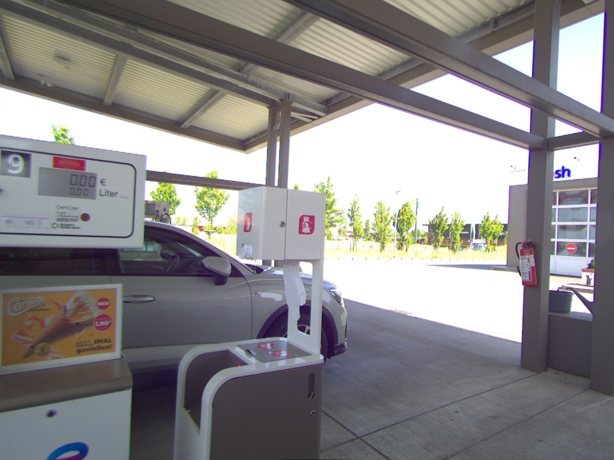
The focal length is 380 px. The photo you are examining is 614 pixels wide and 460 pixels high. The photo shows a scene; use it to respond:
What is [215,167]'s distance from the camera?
2417 centimetres

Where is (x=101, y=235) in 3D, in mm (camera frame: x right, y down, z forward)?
(-687, 18, 1279)

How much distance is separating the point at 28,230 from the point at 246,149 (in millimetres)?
14288

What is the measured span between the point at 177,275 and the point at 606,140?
421 centimetres

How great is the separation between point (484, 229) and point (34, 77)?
52.1m

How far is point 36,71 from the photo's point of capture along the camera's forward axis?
1.24m

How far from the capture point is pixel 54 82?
1351 millimetres

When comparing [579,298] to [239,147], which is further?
[239,147]

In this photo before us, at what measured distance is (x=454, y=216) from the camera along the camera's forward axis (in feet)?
137

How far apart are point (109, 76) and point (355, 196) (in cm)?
3568

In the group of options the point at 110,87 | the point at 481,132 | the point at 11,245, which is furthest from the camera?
the point at 481,132

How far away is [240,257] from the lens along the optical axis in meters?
2.00

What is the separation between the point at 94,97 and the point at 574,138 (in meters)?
4.43

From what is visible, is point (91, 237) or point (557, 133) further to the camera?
point (557, 133)

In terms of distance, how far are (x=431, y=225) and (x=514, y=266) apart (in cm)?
4514

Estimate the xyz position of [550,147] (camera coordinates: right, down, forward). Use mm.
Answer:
(2751, -898, 4218)

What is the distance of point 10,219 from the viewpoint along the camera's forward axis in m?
1.14

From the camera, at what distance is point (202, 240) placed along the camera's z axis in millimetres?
3303

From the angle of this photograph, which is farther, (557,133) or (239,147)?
(239,147)

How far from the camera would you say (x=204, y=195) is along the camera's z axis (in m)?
23.5

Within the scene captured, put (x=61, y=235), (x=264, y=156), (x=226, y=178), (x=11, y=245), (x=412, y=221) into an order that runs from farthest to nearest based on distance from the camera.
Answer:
(x=412, y=221) → (x=264, y=156) → (x=226, y=178) → (x=11, y=245) → (x=61, y=235)

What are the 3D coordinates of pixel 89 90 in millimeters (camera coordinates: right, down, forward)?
(-781, -485, 1385)

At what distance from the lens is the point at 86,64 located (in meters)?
1.27
